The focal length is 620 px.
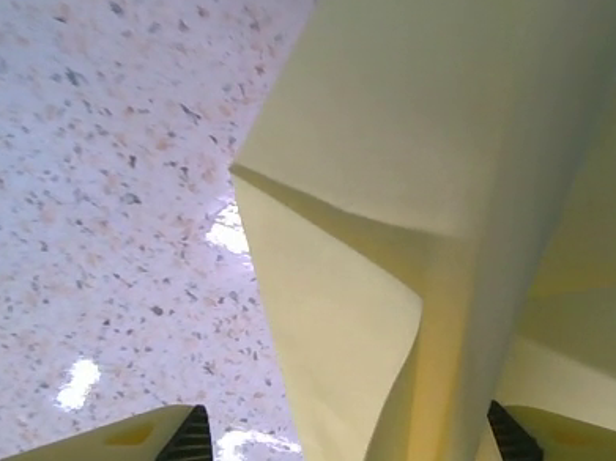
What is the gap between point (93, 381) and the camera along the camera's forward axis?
8.76 inches

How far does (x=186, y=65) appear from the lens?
6.36 inches

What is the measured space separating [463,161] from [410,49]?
28mm

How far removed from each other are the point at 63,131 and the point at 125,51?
36 mm

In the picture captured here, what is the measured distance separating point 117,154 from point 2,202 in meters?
0.055

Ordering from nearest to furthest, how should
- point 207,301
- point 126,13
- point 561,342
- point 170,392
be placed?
point 561,342
point 126,13
point 207,301
point 170,392

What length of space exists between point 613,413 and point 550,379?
1.6 cm

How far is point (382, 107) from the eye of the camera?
0.466 ft

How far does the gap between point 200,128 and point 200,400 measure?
91 mm

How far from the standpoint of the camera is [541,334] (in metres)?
0.142

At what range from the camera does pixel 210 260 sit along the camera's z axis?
181mm

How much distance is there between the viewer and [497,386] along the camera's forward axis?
5.78 inches

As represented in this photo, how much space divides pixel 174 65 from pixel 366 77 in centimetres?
5.4

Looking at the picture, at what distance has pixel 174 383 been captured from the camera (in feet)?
0.675

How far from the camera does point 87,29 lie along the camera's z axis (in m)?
0.171

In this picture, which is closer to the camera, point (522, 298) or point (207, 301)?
point (522, 298)

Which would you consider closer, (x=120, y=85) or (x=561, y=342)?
(x=561, y=342)

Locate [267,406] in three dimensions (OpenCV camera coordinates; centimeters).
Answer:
(-1.2, 5.4, 19.3)

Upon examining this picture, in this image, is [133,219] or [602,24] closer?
[602,24]

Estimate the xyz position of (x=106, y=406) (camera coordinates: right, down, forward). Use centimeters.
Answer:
(-7.1, 6.3, 22.5)

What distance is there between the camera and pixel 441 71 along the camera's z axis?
134 millimetres

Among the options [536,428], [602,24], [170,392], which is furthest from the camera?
[170,392]

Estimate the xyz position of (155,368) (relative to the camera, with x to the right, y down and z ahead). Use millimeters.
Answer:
(-50, 45, 207)
